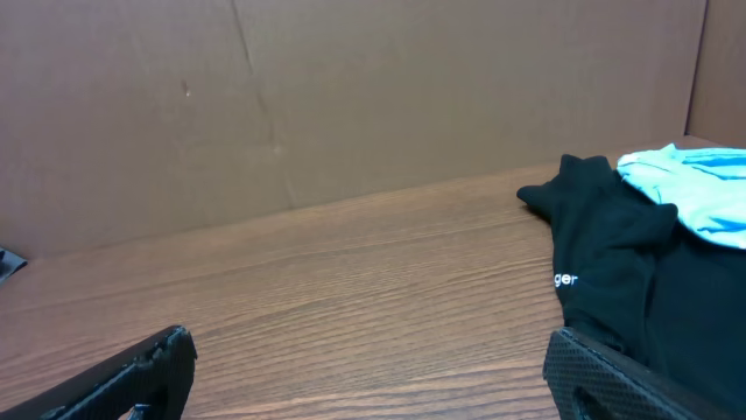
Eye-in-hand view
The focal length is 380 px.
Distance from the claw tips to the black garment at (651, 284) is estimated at 32.6 centimetres.
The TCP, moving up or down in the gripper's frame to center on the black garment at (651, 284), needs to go 11.8 centimetres down.
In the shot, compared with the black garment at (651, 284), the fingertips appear lower.
